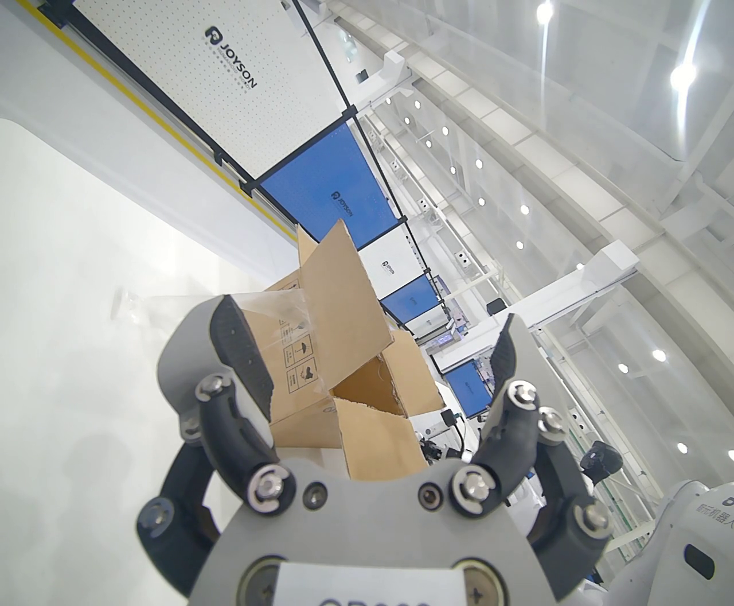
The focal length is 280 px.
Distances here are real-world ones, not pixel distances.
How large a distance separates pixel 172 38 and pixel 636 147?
944.3 centimetres

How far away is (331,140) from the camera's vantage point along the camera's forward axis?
7.764 ft

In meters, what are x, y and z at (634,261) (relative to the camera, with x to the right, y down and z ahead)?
(6.054, -0.953, 6.012)

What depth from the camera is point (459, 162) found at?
10273 millimetres

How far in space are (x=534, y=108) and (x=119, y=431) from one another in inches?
441.75

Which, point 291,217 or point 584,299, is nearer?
point 291,217

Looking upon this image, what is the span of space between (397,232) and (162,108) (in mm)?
2632

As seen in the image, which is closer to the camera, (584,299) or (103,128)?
(103,128)

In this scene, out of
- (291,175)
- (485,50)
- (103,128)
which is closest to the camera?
(103,128)

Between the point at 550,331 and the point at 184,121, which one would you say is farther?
the point at 550,331

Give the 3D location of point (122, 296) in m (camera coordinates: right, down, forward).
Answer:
(-0.321, -0.008, 0.334)

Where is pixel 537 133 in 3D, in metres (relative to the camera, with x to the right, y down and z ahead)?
(5.125, -5.295, 8.254)

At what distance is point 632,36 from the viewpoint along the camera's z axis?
4.89 meters

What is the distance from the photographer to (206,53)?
1603 millimetres

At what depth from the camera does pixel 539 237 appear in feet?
27.62

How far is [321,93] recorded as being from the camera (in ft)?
6.70

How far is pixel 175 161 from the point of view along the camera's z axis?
1.65 metres

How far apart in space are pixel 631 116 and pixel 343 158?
26.639ft

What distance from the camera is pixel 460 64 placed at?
360.44 inches

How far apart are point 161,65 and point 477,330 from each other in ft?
26.03

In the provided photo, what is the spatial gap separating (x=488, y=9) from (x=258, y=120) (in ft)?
30.84

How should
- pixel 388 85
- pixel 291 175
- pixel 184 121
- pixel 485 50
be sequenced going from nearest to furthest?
pixel 184 121, pixel 291 175, pixel 485 50, pixel 388 85

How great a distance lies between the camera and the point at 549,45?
655.4 centimetres
